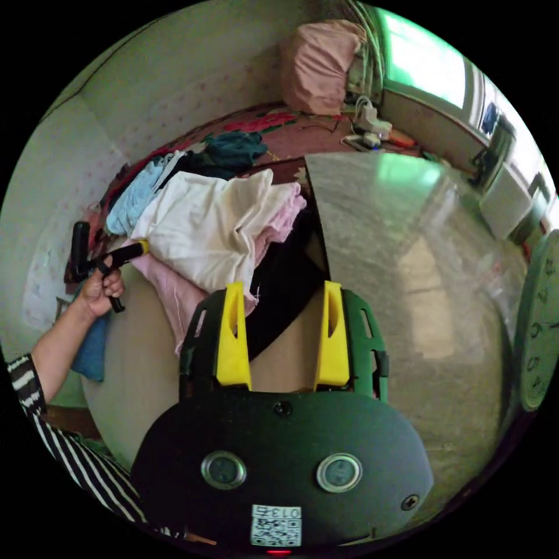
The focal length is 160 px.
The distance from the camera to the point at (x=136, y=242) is 9.4 in.
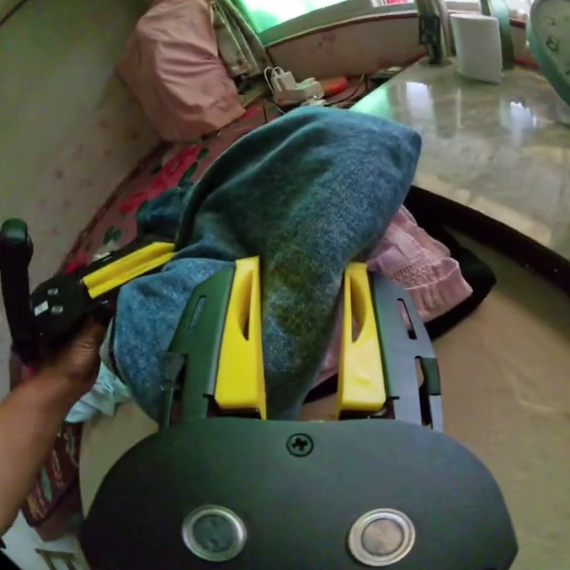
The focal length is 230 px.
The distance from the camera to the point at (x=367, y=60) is 25.2 in.
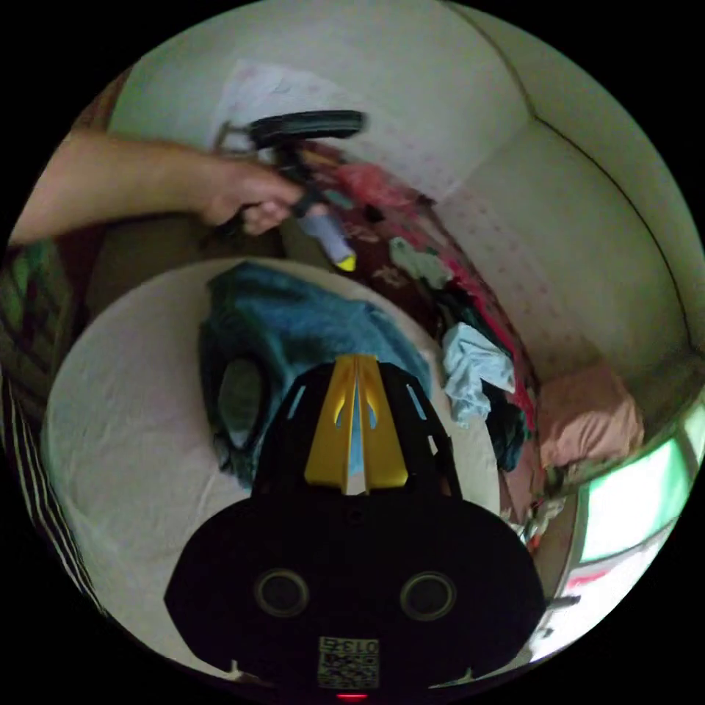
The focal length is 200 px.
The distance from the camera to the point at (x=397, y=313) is 22.4 in.
